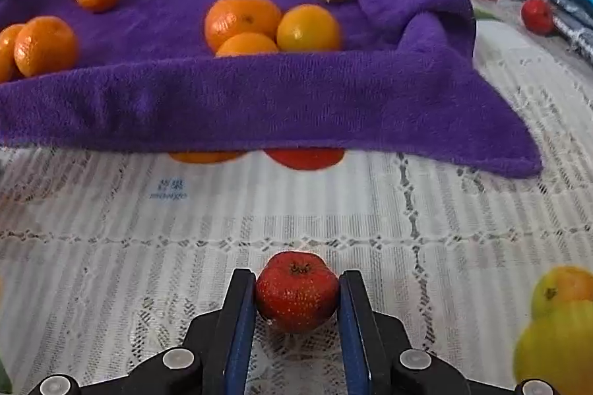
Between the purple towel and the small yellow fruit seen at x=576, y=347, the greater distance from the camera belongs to the purple towel.
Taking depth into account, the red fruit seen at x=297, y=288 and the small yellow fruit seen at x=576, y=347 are 4 inches apart.
